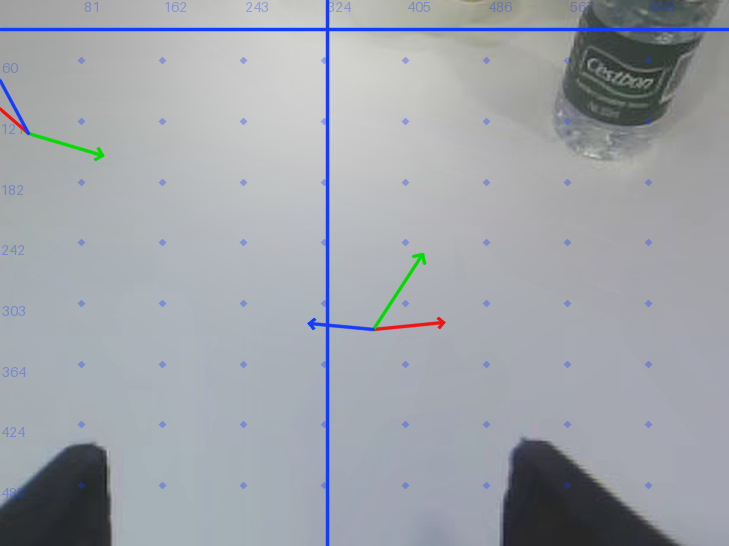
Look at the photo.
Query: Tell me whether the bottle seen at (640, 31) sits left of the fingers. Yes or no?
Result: no
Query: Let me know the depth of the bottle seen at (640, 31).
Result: roughly 423mm
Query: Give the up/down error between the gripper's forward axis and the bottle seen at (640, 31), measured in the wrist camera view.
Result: 36mm up
